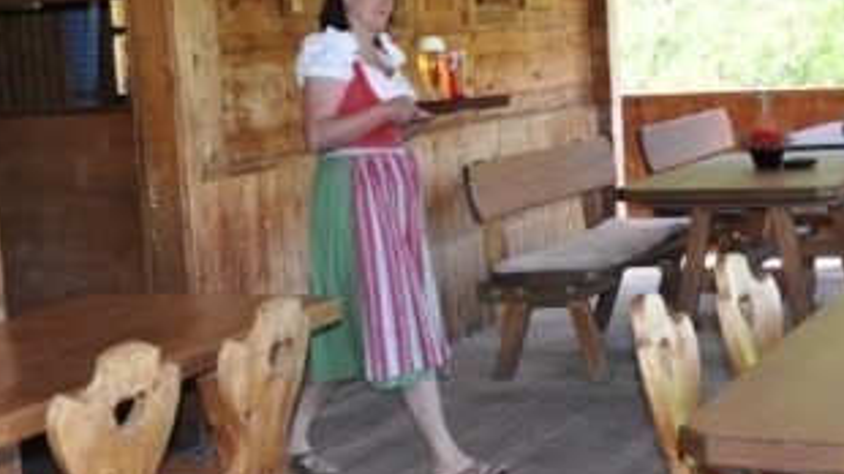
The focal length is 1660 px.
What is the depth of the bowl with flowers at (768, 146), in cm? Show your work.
Opposite edges: (765, 126), (765, 170)
Physical span ≈ 18.6 cm
Apparent span = 170 - 126 = 44 px
Depth = focal length × physical span / apparent span = 1660 × 18.6 / 44 = 701.7 cm
